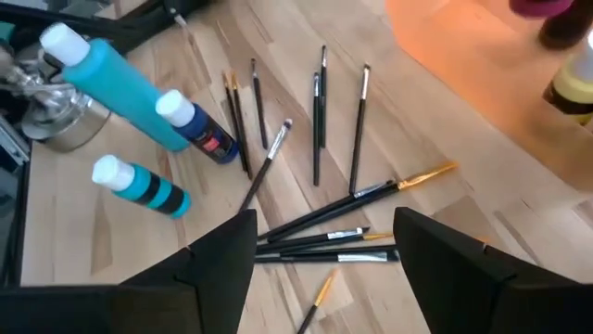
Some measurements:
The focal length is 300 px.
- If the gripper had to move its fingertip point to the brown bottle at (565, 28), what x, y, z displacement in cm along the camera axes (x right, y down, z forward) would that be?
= (21.8, -13.9, 15.0)
